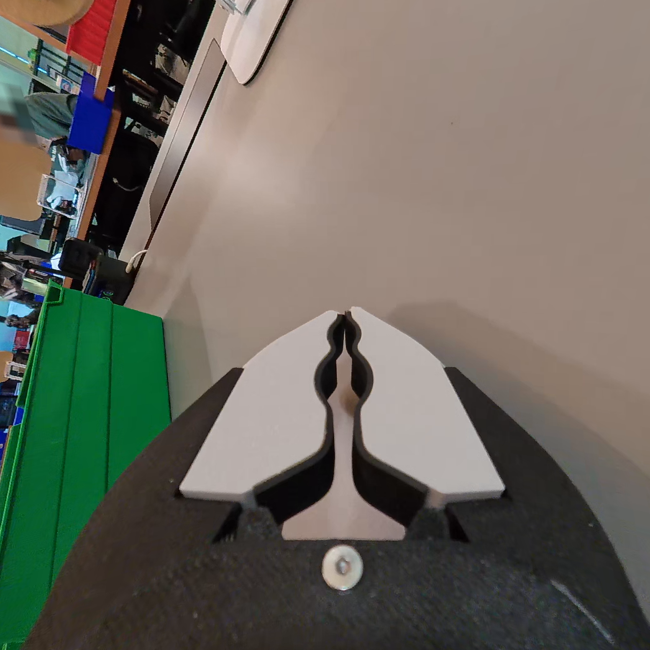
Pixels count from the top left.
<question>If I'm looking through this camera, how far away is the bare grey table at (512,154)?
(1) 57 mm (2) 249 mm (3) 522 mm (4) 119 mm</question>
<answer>4</answer>
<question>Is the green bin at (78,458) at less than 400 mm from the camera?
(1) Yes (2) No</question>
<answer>1</answer>
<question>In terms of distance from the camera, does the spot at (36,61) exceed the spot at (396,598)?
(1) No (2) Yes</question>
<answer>2</answer>
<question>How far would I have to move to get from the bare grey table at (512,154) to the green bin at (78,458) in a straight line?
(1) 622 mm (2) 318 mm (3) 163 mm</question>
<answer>2</answer>
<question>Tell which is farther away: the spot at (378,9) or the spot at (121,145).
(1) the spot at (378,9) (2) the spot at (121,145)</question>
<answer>2</answer>
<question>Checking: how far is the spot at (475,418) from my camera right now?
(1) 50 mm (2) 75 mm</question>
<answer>2</answer>
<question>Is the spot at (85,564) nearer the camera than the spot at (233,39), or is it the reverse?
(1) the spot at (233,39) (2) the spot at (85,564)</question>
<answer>2</answer>
